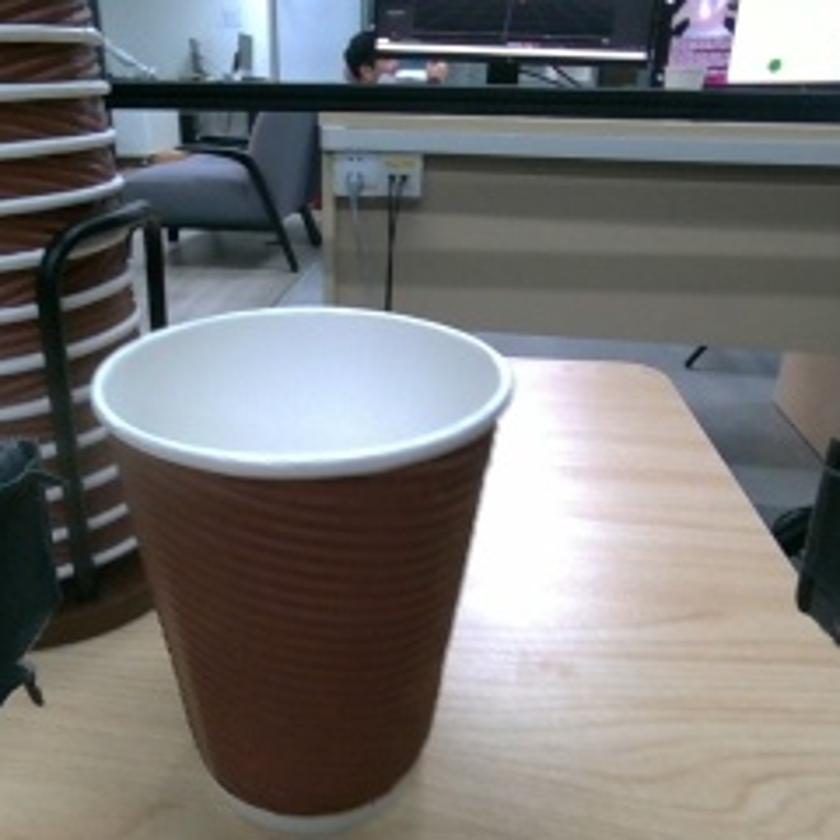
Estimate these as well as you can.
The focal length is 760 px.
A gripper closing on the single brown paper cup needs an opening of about 0.070m.
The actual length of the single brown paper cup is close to 0.119m.
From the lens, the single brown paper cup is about 0.137m away.
